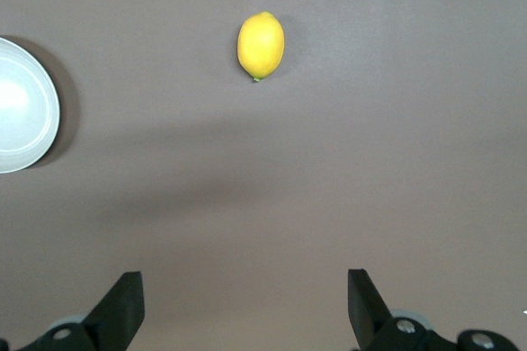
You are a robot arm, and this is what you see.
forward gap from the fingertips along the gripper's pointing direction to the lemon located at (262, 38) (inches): 12
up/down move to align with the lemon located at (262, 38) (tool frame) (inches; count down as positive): -7
